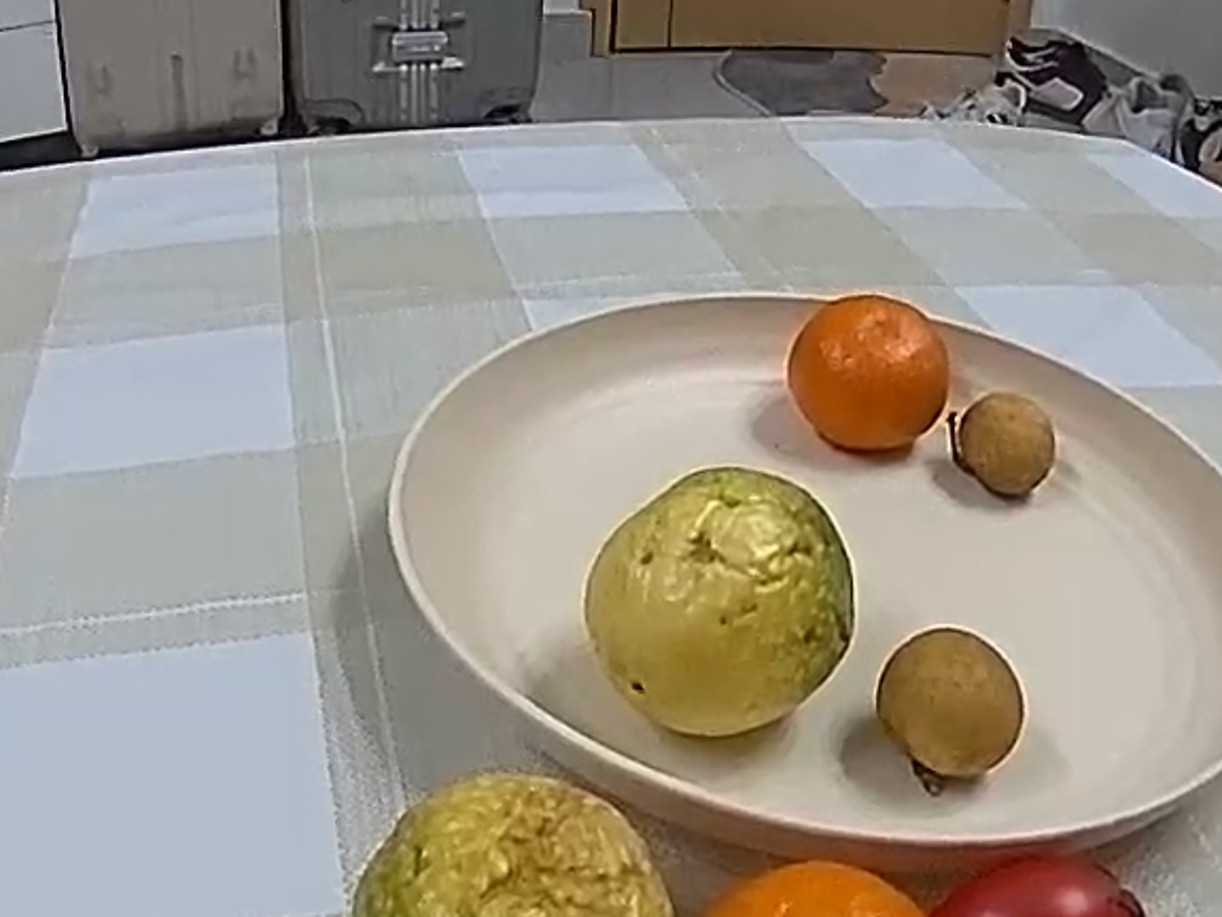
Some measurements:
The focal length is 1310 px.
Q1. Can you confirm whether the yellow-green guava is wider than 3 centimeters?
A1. yes

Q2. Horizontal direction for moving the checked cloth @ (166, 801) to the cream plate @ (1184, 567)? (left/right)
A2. right

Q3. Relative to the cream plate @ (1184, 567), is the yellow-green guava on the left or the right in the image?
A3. left

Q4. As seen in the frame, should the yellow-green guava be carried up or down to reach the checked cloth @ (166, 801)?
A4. down

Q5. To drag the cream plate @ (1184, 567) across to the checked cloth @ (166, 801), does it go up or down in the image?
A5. down

